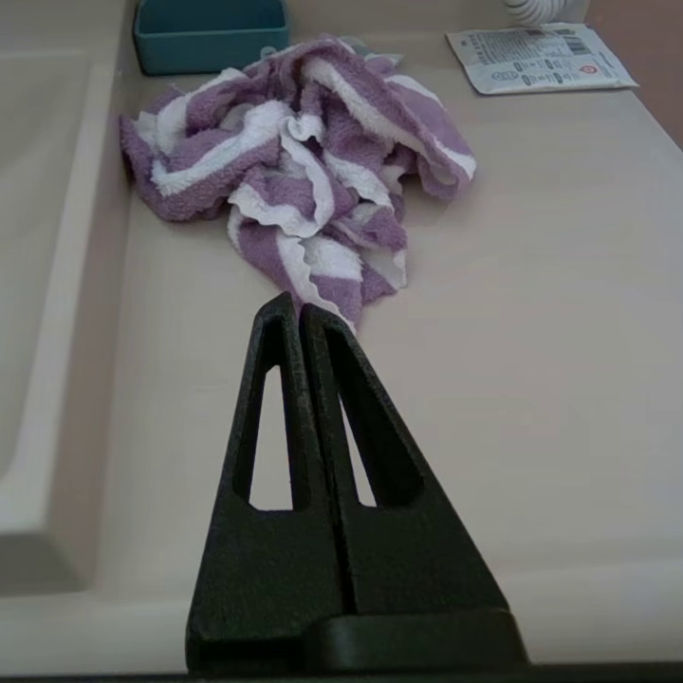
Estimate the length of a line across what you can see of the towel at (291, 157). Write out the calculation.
Actual size ≈ 12.5 cm
Opposite edges: (234, 247), (358, 52)
Size in the image = sqrt((358 - 234)^2 + (247 - 52)^2) = 231 px
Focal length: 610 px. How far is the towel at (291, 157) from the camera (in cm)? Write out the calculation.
Depth = focal length * actual size / size in the image = 610 * 12.5 / 231 = 33.0 cm
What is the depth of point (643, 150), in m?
0.403
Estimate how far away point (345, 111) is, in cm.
34.6
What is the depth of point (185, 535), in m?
0.266
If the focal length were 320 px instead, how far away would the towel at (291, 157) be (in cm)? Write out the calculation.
Depth = focal length * actual size / size in the image = 320 * 12.5 / 231 = 17.3 cm
